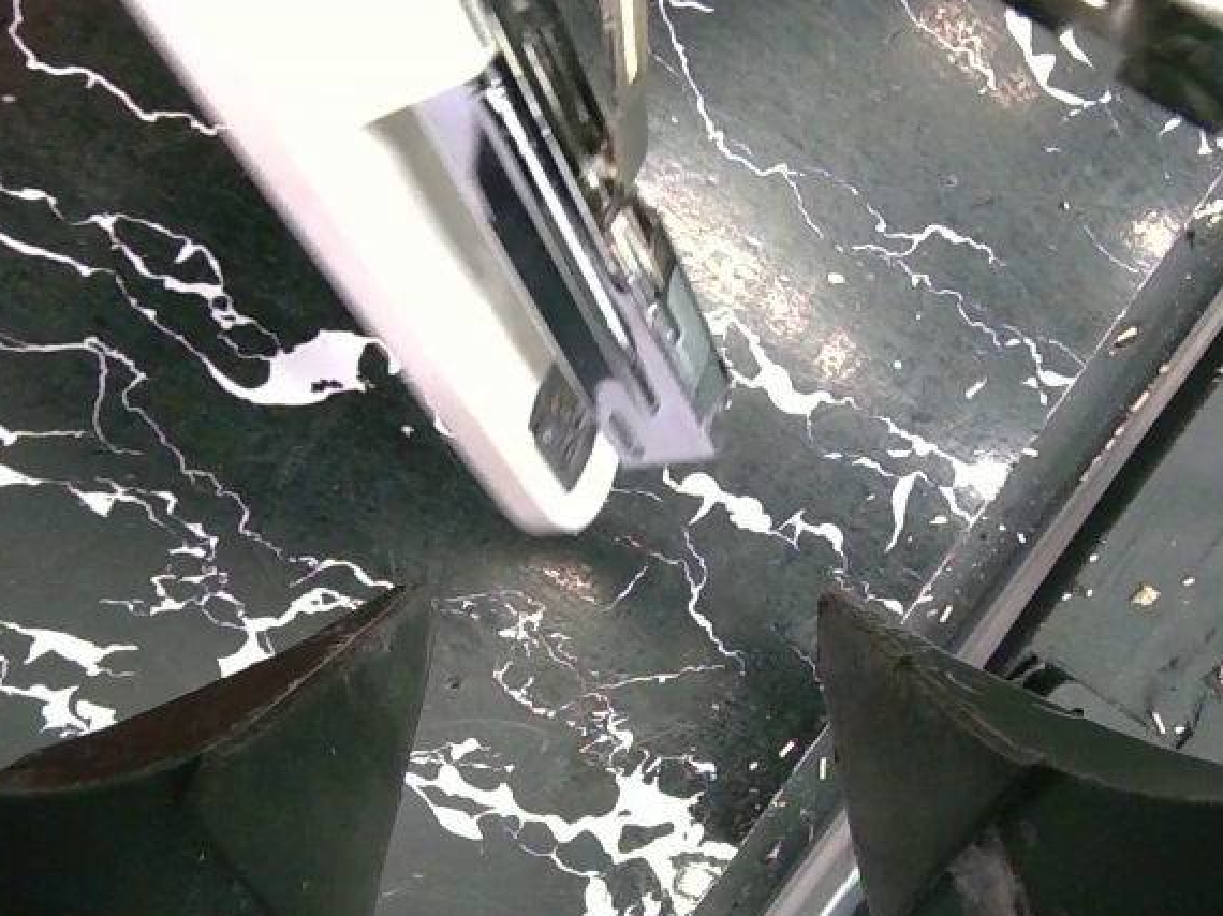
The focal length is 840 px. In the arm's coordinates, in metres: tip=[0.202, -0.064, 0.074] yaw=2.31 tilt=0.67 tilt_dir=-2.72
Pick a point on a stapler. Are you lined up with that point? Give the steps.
Stapler: pixel (425, 131)
Going straight down, the gripper lands at: (558, 519)
Error right in the image: about -0.032 m
Error up in the image: about 0.071 m
Image right, in the arm's axes = (cos(yaw), sin(yaw)) = (cos(2.31), sin(2.31)) = (-0.674, 0.739)
Image up, in the arm's axes = (-sin(yaw), cos(yaw)) = (-0.739, -0.674)
Move = error right * image right + error up * image up = -0.032 * (-0.674, 0.739) + 0.071 * (-0.739, -0.674) = (-0.031, -0.072) m
Goal = tip + move = (0.202, -0.064) + (-0.031, -0.072) = (0.171, -0.136) m
Length of the move = sqrt((-0.031)^2 + (-0.072)^2) = 0.078 m
Lined up (within 0.02 m)? 0.078 >= 0.02, so no
